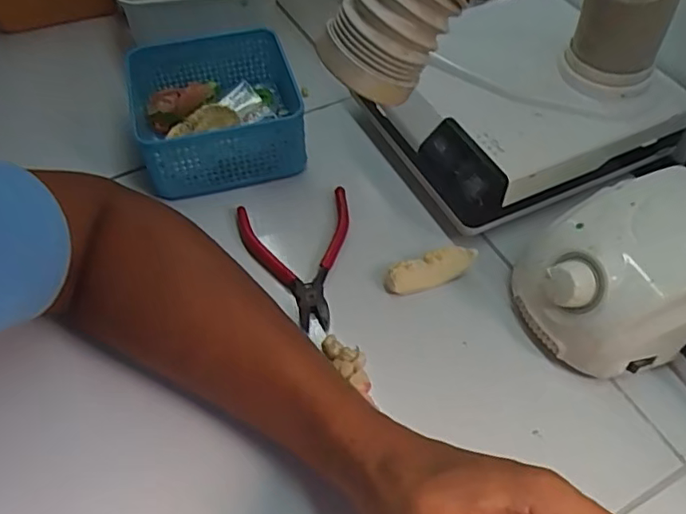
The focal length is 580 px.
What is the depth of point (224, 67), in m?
0.47
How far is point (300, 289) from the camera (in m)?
0.43
